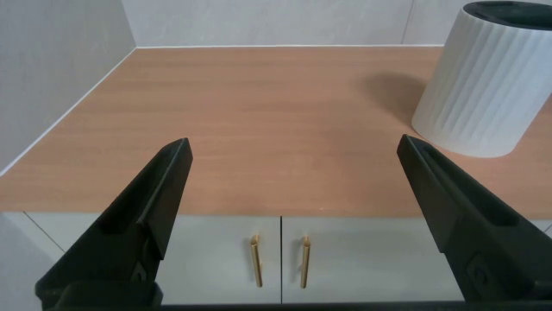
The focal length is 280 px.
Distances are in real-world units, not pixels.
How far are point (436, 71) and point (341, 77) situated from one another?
0.260 m

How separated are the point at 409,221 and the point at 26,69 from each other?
27.15 inches

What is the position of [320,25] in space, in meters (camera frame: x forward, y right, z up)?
(0.802, 0.131, 0.376)

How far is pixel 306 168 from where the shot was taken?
17.61 inches

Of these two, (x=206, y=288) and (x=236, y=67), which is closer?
(x=206, y=288)

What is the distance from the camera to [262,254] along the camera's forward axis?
484 millimetres

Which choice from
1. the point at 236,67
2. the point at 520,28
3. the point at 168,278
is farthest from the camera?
the point at 236,67

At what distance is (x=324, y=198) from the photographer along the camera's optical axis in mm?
401

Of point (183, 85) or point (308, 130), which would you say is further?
point (183, 85)

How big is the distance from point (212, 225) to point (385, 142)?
0.323 metres

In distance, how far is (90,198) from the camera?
0.407 m

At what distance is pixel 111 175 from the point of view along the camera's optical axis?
44.0 cm

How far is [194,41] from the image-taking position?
840 millimetres

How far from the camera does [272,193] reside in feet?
1.346

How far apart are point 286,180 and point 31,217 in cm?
37.3

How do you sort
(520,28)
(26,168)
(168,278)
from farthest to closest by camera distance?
(168,278), (26,168), (520,28)

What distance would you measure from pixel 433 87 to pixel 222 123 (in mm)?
377

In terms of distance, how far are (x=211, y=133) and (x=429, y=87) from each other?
391mm

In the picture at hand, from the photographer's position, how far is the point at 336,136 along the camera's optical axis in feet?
1.671

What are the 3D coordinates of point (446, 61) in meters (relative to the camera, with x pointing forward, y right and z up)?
(0.434, 0.267, 0.148)

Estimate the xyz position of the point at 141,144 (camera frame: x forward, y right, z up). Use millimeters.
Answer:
(495, -236, 22)

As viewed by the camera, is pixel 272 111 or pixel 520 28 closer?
pixel 520 28

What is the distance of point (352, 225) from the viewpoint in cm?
41.8
